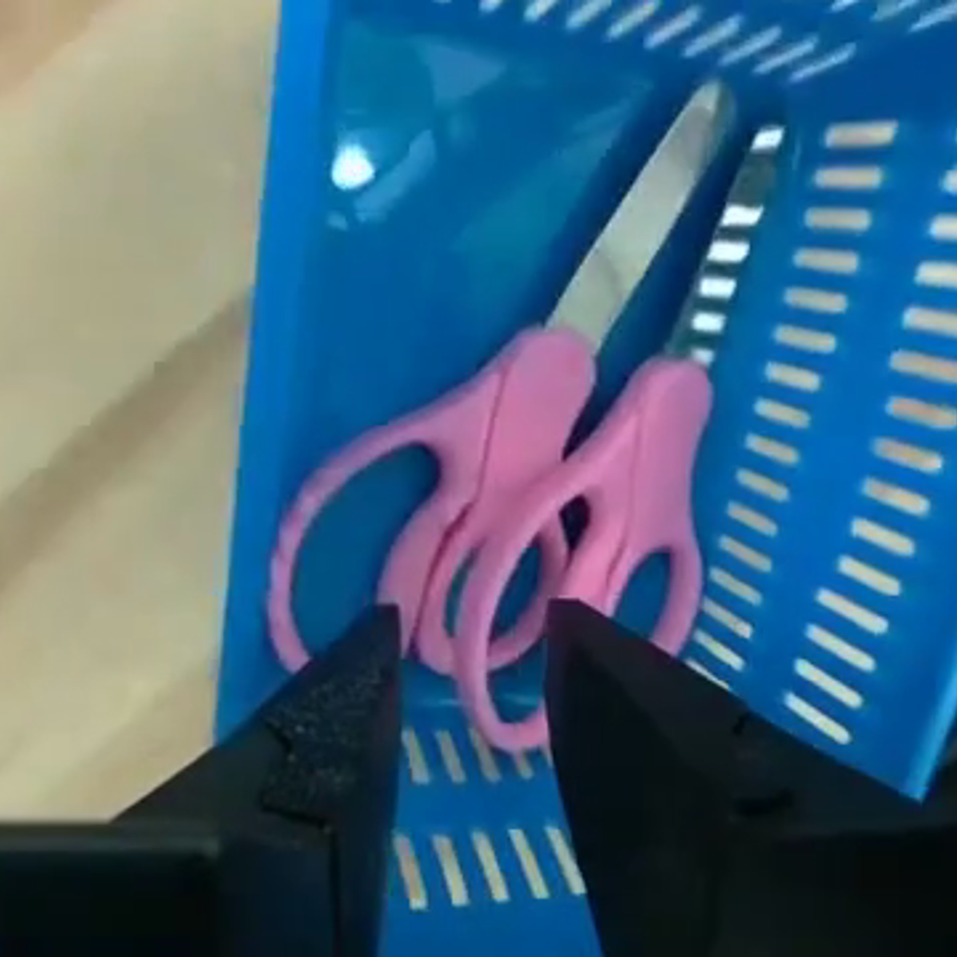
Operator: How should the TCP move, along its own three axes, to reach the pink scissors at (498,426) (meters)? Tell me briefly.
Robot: 0.008 m right, 0.014 m up and 0.048 m forward, gripper frame.
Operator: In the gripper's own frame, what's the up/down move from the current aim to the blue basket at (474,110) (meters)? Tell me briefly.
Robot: 0.065 m up in the wrist view.
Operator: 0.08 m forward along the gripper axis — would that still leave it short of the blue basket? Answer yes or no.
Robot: No.
